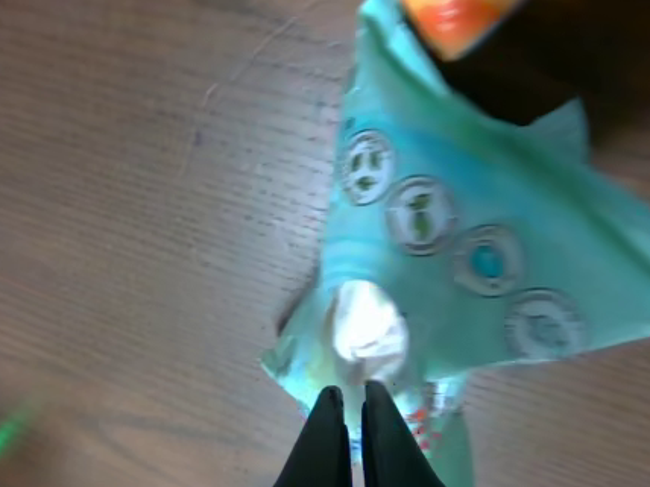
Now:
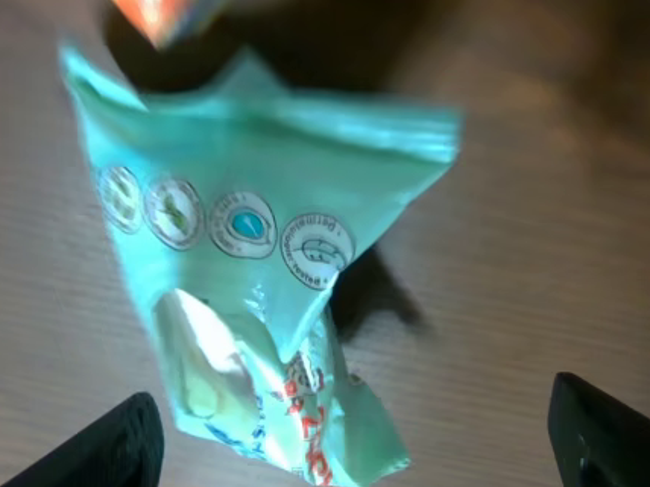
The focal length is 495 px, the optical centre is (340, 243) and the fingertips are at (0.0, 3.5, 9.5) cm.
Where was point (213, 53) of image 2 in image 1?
[493, 58]
